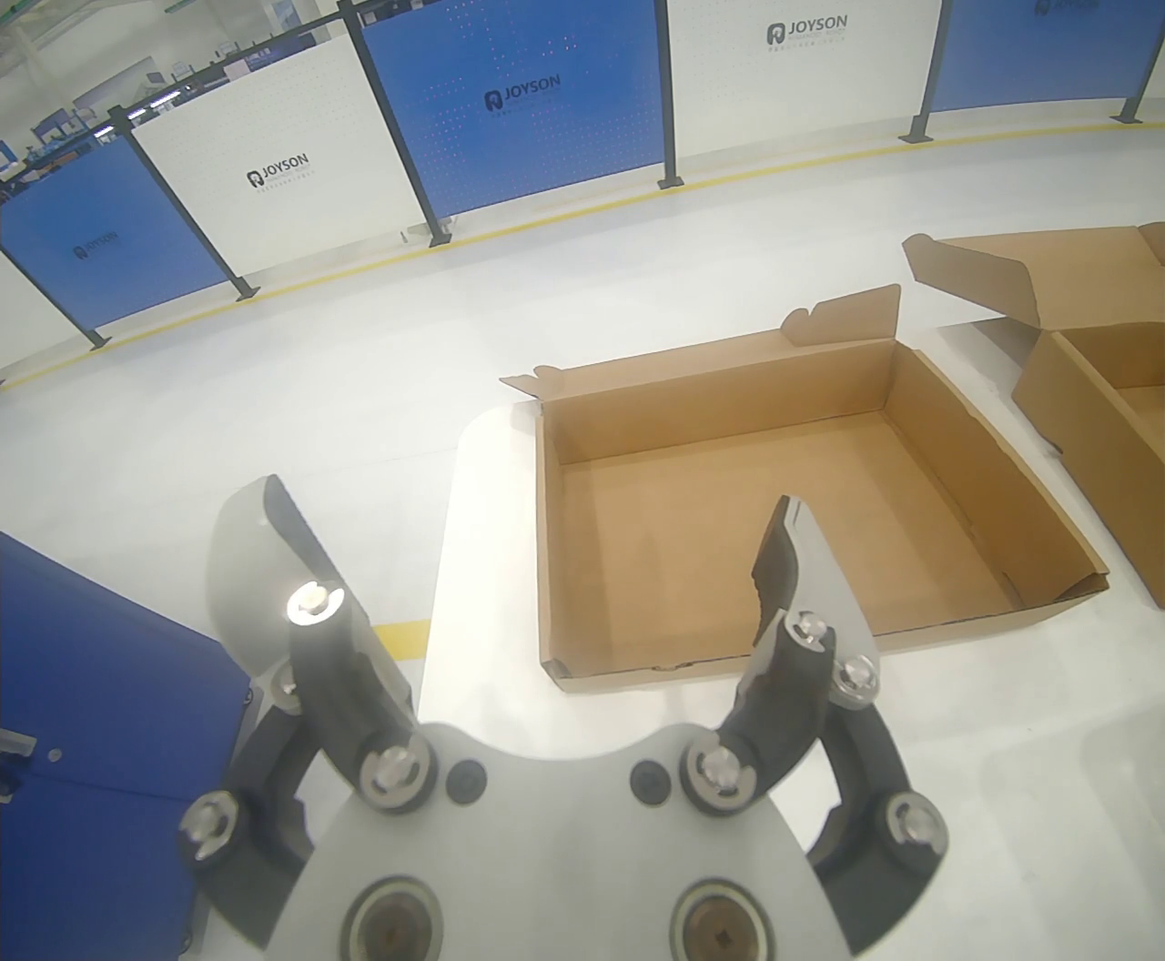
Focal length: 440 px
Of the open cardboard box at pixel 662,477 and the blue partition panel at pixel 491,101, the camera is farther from the blue partition panel.
